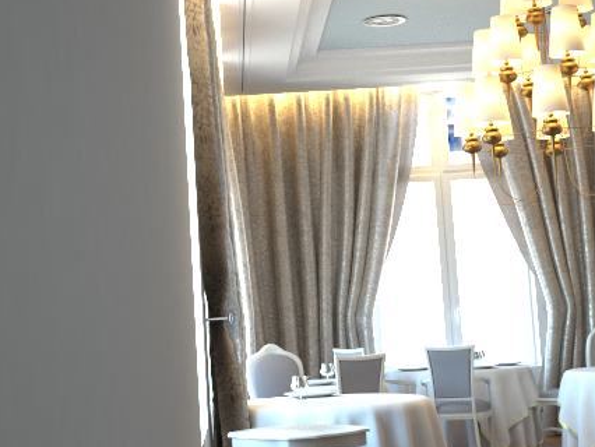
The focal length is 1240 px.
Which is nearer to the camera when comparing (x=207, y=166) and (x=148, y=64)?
(x=148, y=64)

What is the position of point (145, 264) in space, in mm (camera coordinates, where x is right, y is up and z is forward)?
(-372, -101, 3027)

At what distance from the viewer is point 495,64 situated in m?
9.51

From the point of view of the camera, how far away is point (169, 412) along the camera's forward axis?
12.2ft

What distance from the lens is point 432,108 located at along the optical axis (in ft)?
49.3

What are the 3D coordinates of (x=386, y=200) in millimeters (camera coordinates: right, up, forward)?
(1004, 267, 14337)

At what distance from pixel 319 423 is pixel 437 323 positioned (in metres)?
13.3

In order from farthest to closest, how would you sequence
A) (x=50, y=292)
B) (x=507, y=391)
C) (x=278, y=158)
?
(x=278, y=158) > (x=507, y=391) > (x=50, y=292)

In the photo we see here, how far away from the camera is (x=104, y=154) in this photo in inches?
83.9

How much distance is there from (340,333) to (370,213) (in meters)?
1.47

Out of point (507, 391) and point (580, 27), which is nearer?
point (580, 27)

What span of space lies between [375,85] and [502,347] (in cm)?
820

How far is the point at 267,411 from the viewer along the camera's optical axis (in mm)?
8295

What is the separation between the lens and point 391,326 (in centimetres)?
2122

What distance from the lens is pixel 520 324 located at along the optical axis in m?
21.3

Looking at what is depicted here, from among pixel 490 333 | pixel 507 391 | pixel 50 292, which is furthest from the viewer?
pixel 490 333

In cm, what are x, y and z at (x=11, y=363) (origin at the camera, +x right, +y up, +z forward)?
(-27, -13, 115)

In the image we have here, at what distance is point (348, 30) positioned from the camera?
1266 centimetres

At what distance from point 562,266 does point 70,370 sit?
1321 cm

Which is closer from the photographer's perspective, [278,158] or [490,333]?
[278,158]

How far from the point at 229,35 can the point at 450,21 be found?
2.48 m

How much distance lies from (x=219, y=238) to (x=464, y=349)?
4.41 metres

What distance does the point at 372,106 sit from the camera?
47.7ft
